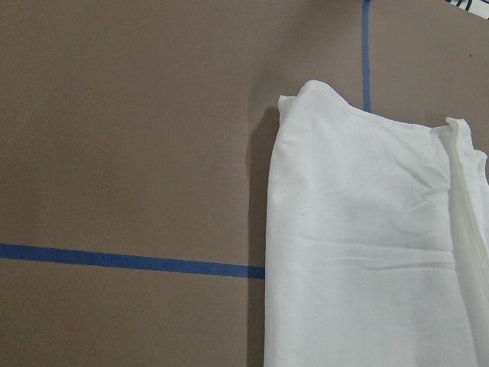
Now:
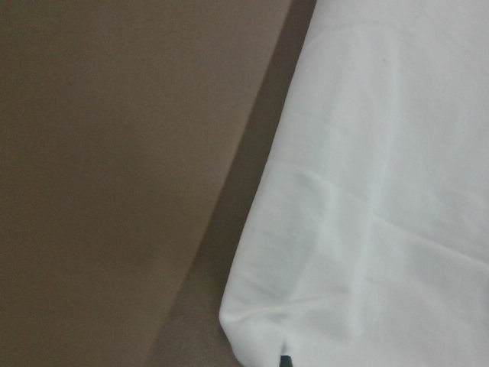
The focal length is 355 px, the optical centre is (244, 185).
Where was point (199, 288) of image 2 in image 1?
out of view
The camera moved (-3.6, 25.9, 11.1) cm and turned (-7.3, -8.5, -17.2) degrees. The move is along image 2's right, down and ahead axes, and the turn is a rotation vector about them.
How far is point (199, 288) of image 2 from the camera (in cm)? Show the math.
In image 1: out of view, so can't triangulate
Estimated depth ≈ 17.2 cm
